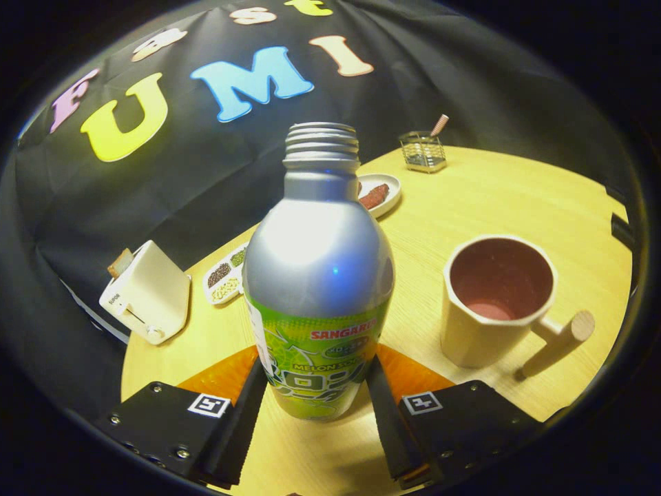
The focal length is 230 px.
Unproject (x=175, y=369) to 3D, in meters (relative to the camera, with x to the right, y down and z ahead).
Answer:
(-0.240, 0.216, 0.238)

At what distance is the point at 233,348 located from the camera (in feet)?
0.83

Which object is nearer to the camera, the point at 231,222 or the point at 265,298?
the point at 265,298

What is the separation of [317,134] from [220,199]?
59.7 centimetres

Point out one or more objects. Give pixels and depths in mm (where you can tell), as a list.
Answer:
- orange coaster (222, 376): 88 mm
- divided tray (224, 275): 395 mm
- wire holder (423, 152)
- table (489, 200): 322 mm
- small plate (383, 193)
- bottle (318, 275): 71 mm

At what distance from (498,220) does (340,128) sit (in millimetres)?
329

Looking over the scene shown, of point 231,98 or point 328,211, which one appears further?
point 231,98

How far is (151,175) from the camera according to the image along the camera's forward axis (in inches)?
17.46

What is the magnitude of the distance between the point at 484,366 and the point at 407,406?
0.14 m

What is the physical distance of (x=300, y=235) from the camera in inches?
2.91

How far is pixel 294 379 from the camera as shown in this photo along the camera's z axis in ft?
0.30

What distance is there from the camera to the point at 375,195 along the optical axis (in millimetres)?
421

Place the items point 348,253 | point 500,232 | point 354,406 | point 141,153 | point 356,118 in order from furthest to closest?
1. point 356,118
2. point 141,153
3. point 500,232
4. point 354,406
5. point 348,253

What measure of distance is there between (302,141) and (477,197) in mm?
391

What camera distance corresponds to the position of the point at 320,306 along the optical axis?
0.233 feet

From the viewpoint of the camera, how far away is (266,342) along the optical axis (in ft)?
0.28

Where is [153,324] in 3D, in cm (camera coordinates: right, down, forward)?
(-29.8, 14.6, 27.2)

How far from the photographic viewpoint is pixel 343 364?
0.09 m
